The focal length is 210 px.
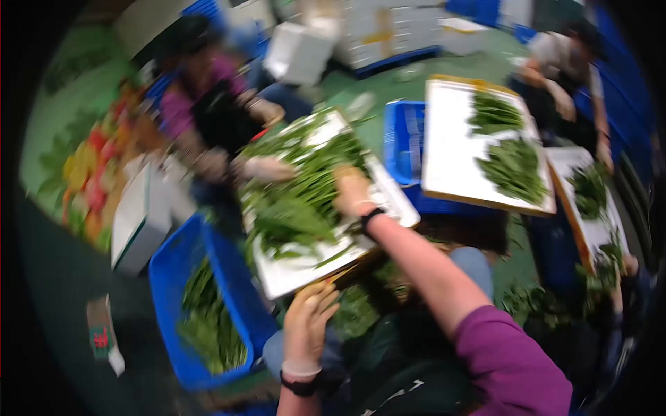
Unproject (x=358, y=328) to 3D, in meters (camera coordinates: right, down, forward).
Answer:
(0.060, 0.483, 0.728)

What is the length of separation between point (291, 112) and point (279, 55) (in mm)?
687

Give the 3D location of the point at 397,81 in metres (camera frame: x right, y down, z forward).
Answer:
(0.406, -0.913, 1.363)

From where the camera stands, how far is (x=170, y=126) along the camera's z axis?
53.7 cm

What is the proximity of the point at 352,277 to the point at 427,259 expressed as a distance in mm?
582

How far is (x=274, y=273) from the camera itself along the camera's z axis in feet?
1.793

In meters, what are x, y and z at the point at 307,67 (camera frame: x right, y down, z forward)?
(-0.285, -1.103, 1.442)

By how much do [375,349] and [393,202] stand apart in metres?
0.408

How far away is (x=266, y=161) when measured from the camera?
0.584 metres

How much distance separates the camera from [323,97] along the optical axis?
4.740 ft

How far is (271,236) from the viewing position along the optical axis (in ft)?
1.942

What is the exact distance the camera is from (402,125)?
764mm

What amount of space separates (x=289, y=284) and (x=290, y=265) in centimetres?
5.9

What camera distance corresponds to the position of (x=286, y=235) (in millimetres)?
563

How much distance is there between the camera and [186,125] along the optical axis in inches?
21.72

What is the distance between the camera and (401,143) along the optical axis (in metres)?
0.716
